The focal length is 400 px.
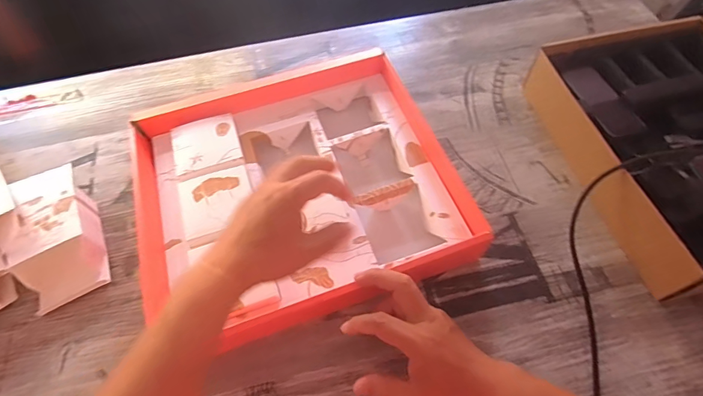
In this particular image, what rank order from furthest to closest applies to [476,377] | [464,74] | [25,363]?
[464,74] → [25,363] → [476,377]

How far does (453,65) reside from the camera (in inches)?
26.89

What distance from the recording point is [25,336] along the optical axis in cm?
47.3

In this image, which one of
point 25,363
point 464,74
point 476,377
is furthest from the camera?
point 464,74

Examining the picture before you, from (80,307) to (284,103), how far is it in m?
0.373

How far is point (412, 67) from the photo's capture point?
686mm

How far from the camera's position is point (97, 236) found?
1.716ft

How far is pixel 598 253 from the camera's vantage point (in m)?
0.497

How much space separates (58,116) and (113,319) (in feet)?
1.268

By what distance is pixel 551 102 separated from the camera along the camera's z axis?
56.5 cm

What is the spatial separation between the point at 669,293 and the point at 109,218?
700 millimetres

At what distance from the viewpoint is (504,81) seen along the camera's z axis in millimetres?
660

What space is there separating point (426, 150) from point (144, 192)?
14.33 inches

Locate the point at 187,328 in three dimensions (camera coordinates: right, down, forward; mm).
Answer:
(-124, 99, 305)

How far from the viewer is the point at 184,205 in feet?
1.613

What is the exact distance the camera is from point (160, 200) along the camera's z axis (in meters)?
0.515

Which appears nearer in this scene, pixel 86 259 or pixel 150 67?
pixel 86 259

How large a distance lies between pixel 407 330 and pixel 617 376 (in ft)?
0.818

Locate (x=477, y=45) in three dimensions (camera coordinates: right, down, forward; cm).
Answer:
(22.4, -27.0, 71.4)

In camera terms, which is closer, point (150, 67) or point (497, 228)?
point (497, 228)

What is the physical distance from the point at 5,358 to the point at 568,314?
646 millimetres

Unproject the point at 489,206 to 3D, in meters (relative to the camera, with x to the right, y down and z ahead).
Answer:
(0.184, 0.011, 0.536)

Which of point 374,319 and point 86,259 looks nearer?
point 374,319
